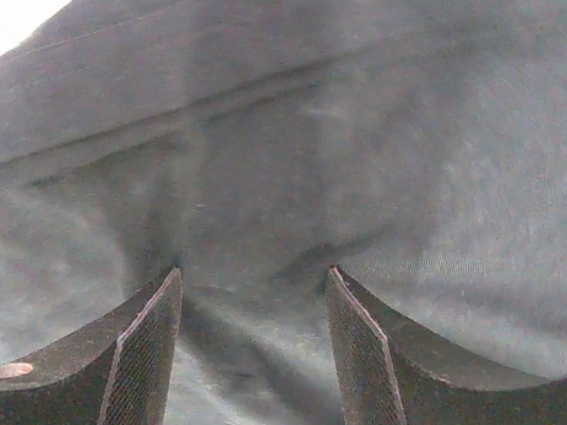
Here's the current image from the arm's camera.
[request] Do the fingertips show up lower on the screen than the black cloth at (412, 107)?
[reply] Yes.
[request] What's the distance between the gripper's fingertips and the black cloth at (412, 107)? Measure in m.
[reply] About 0.069 m.
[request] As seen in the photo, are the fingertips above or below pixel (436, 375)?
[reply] Above.
